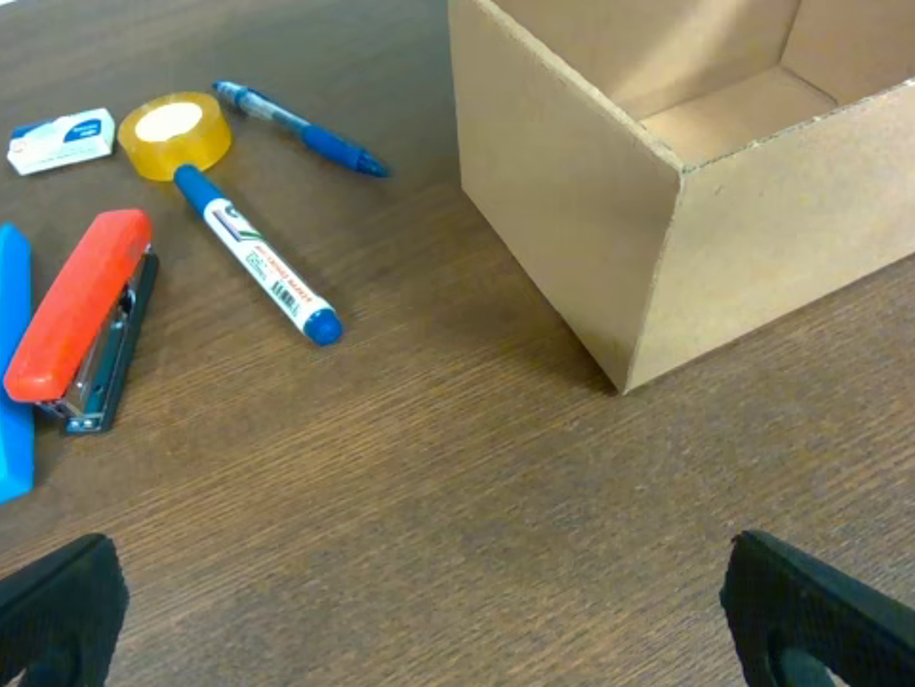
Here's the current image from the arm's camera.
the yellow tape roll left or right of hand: Left
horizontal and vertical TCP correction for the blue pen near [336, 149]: Left: 1.9 inches, then up: 0.9 inches
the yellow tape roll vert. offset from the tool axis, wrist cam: Up: 1.2 inches
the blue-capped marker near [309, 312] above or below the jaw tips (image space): Above
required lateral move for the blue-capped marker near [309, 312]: Left
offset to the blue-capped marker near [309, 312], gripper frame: Left: 1.9 inches, then down: 1.0 inches, then forward: 6.2 inches
